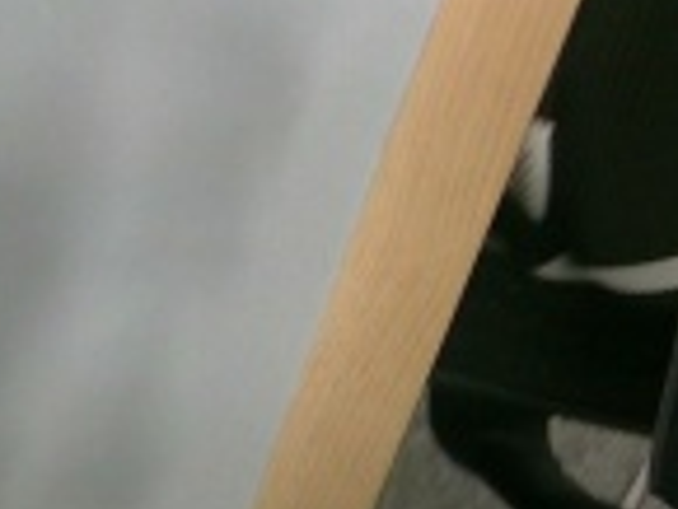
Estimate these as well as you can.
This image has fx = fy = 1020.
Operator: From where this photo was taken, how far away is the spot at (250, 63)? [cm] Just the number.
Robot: 15.3
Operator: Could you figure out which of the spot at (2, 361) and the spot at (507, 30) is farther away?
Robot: spot at (507, 30)
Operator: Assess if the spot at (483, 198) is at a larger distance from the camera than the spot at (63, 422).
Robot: yep
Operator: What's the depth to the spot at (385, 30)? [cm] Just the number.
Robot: 16.2
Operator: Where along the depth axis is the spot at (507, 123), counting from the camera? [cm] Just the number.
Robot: 17.6
